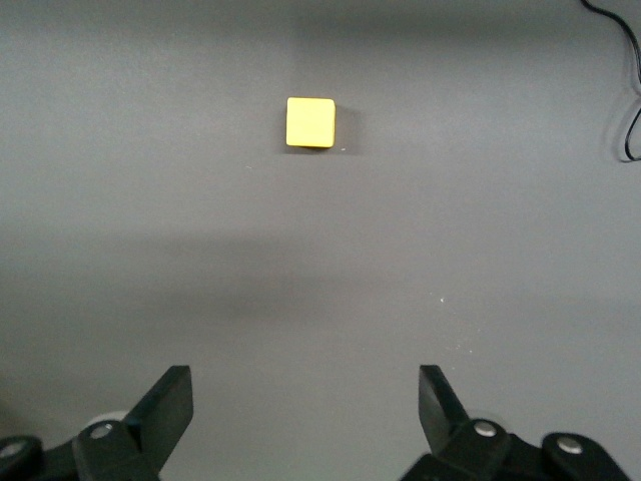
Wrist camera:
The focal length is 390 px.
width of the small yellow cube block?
Around 5.2 cm.
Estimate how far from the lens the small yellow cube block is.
Around 41.5 cm.
